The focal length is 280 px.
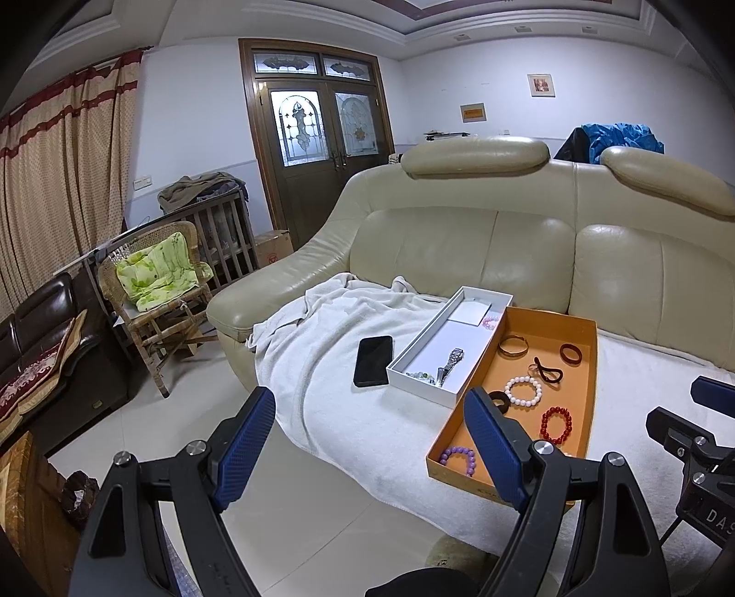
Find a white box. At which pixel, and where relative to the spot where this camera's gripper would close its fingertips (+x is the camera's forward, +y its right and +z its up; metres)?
[408, 363], offset (0.399, 0.080, -0.057)

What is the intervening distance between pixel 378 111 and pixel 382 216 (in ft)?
11.930

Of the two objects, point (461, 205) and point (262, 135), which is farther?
point (262, 135)

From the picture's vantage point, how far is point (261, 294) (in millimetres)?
828

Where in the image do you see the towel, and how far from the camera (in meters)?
[321,349], 0.613 meters

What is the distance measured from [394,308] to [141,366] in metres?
1.784

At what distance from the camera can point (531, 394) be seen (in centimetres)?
39.2

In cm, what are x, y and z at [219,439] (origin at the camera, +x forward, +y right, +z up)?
(7.9, -5.0, -4.2)

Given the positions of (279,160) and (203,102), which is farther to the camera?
(279,160)

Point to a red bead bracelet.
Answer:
(556, 424)

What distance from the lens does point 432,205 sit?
0.882m

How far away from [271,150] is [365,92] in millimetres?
1892

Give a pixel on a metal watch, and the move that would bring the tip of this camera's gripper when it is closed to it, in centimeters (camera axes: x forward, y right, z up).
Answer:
[450,363], offset (37.2, 15.7, -5.4)

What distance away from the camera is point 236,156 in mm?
2213

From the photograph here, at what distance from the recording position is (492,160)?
0.707 m

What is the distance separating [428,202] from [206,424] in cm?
123.5

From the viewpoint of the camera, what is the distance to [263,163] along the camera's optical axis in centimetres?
244.7

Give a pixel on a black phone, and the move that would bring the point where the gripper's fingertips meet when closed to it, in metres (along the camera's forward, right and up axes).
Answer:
(374, 359), offset (0.431, 0.016, -0.055)

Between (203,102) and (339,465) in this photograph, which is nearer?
(339,465)

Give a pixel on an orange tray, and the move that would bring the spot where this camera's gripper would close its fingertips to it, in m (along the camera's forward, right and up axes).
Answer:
(590, 368), offset (0.250, 0.401, -0.060)

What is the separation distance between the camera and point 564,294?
0.571 m

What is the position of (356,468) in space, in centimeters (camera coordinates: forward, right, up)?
(42.8, -1.7, -25.9)

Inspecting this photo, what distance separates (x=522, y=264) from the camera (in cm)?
62.4
